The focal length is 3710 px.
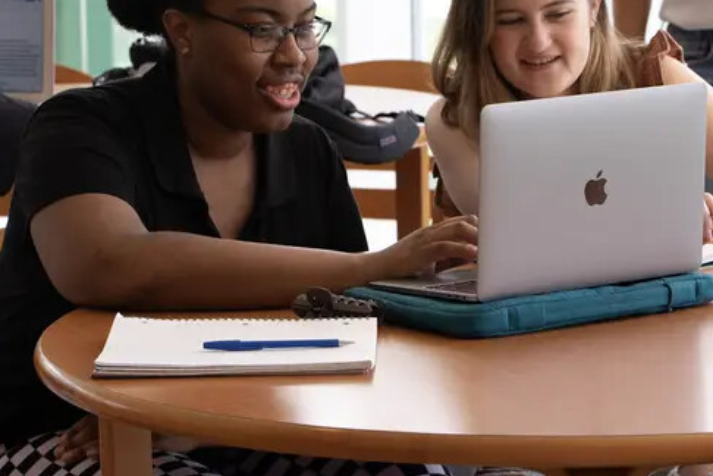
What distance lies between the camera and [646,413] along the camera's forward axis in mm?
3353

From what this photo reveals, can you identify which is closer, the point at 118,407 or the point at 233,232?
the point at 118,407

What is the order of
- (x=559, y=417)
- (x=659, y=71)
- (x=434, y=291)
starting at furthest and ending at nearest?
(x=659, y=71), (x=434, y=291), (x=559, y=417)

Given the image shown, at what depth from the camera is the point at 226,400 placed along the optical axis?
3480mm

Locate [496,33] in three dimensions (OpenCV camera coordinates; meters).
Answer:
(0.18, -0.26, 4.78)

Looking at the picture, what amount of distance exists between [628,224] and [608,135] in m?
0.15

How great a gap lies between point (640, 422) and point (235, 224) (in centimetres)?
122

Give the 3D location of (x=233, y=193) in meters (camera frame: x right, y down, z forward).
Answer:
(-0.15, -0.05, 4.46)

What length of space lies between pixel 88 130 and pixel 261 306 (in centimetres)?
32

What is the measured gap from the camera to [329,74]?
655cm

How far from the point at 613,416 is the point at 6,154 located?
2.75 meters

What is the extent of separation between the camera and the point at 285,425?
11.0ft

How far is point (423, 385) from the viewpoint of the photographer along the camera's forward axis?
3.55 metres

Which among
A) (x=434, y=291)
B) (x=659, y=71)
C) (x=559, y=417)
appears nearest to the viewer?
(x=559, y=417)

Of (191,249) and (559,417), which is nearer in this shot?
(559,417)

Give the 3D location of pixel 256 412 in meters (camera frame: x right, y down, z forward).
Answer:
(-0.09, 0.16, 3.41)

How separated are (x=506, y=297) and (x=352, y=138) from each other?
2.53 m

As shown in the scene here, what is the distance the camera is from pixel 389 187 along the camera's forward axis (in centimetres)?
849

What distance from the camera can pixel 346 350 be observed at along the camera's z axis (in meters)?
3.72

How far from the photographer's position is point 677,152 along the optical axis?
12.9ft

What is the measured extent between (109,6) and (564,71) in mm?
607

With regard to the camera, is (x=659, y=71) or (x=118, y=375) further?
(x=659, y=71)

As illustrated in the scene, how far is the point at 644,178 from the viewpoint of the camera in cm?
392
